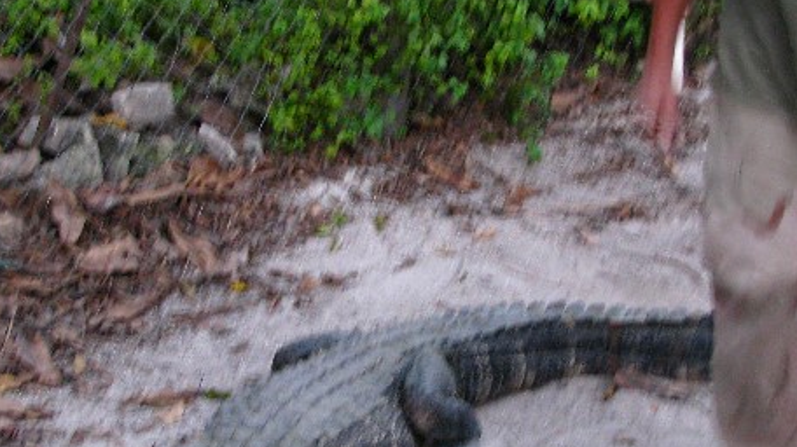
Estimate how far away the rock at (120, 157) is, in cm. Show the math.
Edge pixels: (116, 126), (116, 183)
Physical span ≈ 23.7 cm
Span in the image = 183 - 126 = 57 px
Focal length ≈ 1250 px
Depth = focal length * physical span / span in the image = 1250 * 23.7 / 57 = 519.7 cm
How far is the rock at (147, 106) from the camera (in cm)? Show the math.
Edge pixels: (110, 106), (176, 106)
Physical span ≈ 28.0 cm
Span in the image = 176 - 110 = 66 px
Depth = focal length * physical span / span in the image = 1250 * 28.0 / 66 = 530.3 cm
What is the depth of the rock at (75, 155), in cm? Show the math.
Edge pixels: (91, 126), (42, 180)
Physical span ≈ 30.0 cm
Span in the image = sqrt((91 - 42)^2 + (180 - 126)^2) = 73 px
Depth = focal length * physical span / span in the image = 1250 * 30.0 / 73 = 513.7 cm
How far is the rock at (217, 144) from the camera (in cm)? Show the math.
Edge pixels: (197, 130), (238, 162)
Physical span ≈ 22.5 cm
Span in the image = sqrt((238 - 197)^2 + (162 - 130)^2) = 52 px
Depth = focal length * physical span / span in the image = 1250 * 22.5 / 52 = 540.9 cm
